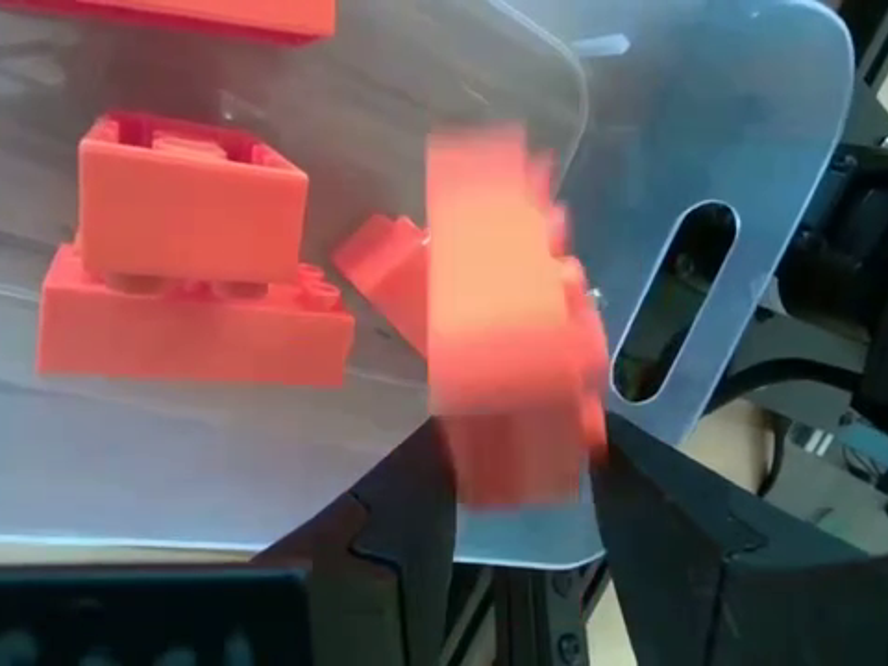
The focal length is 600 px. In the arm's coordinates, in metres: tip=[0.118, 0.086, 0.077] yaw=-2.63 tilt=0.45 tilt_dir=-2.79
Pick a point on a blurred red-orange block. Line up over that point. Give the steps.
Blurred red-orange block: pixel (505, 352)
Going straight down, the gripper lands at: (528, 437)
Gap right in the image: about -0.009 m
Gap up in the image: about 0.021 m
Image right, in the arm's axes = (cos(yaw), sin(yaw)) = (cos(-2.63), sin(-2.63)) = (-0.872, -0.490)
Image up, in the arm's axes = (-sin(yaw), cos(yaw)) = (0.490, -0.872)
Move = gap right * image right + gap up * image up = -0.009 * (-0.872, -0.490) + 0.021 * (0.490, -0.872) = (0.018, -0.014) m
Target = tip + move = (0.118, 0.086) + (0.018, -0.014) = (0.136, 0.072) m
Length of the move = sqrt(0.018^2 + (-0.014)^2) = 0.023 m
Lined up already (within 0.02 m)? 0.023 >= 0.02, so no
